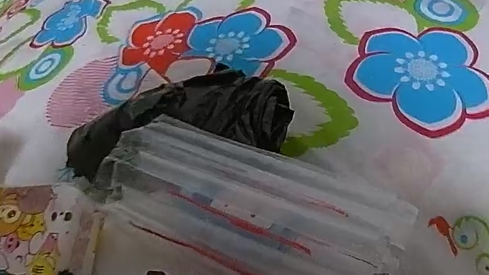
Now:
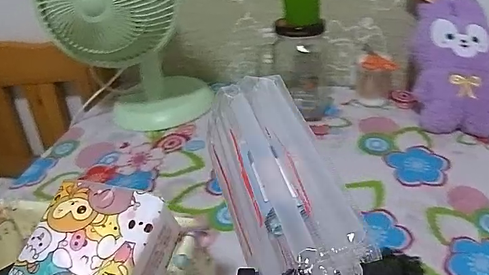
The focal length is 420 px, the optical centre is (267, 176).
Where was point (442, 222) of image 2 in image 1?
[350, 11]
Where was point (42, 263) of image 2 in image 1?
moved
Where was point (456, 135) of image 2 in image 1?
out of view
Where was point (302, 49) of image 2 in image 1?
out of view
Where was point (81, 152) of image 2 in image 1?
out of view
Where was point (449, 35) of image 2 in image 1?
out of view
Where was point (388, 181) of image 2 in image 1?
out of view
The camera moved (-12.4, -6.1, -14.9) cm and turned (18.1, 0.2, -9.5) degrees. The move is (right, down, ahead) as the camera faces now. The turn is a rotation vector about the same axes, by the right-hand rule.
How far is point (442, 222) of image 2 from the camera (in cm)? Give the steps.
In image 1: (350, 11)
Lens distortion: too large to triangulate
Depth ≈ 41.4 cm
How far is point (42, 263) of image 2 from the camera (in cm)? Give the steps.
In image 1: it moved, so can't triangulate
Depth ≈ 12.6 cm
